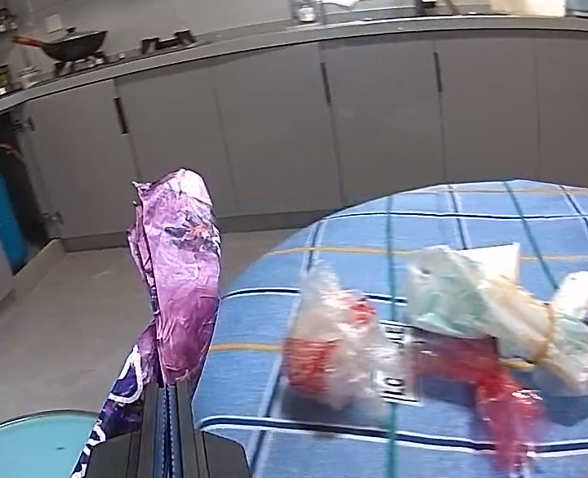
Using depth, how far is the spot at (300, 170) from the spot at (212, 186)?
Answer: 1.2 feet
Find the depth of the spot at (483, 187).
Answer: 2.0 feet
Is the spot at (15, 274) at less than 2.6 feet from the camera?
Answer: Nope
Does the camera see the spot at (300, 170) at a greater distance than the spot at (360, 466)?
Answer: Yep
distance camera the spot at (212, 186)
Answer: 6.7 feet
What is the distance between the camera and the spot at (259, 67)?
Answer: 6.0 feet
